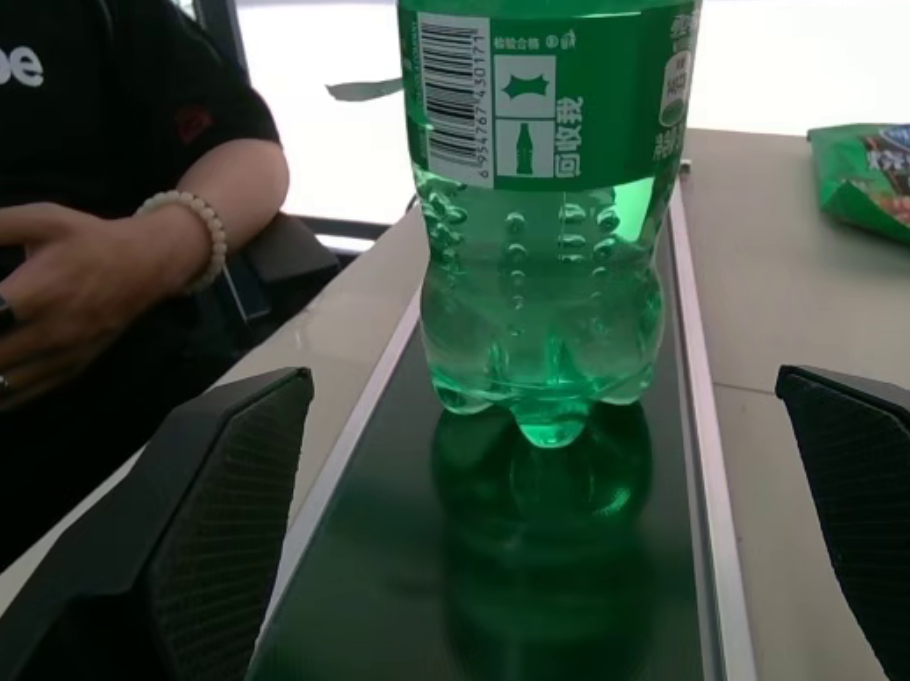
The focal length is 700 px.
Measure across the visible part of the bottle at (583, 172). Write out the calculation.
True size ≈ 5.6 cm
Edge pixels: (415, 172), (677, 172)
Apparent size = 677 - 415 = 262 px
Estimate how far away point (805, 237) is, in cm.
41.9
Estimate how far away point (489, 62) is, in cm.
12.8
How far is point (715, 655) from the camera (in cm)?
12.3
